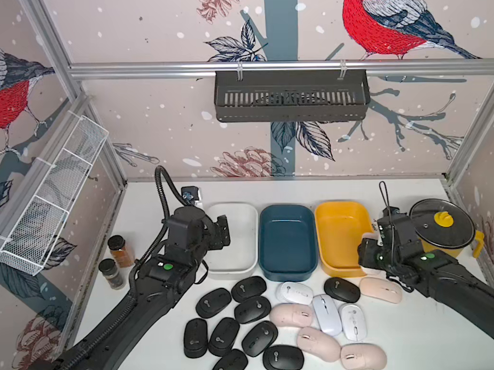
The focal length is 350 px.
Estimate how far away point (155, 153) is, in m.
1.204
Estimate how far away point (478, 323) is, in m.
0.524
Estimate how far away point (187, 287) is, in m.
0.608
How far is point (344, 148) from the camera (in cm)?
120.2
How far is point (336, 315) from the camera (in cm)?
89.2
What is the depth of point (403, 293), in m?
0.950
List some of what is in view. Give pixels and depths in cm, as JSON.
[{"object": "black mouse", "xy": [196, 331], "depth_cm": 86.4}, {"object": "black mouse near boxes", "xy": [336, 288], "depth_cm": 92.8}, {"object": "glass pot lid yellow knob", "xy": [444, 223], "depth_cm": 92.5}, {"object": "black mouse top", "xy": [249, 288], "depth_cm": 94.0}, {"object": "black mouse", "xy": [225, 330], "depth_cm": 87.0}, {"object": "black hanging wire basket", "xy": [276, 96], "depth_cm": 106.5}]
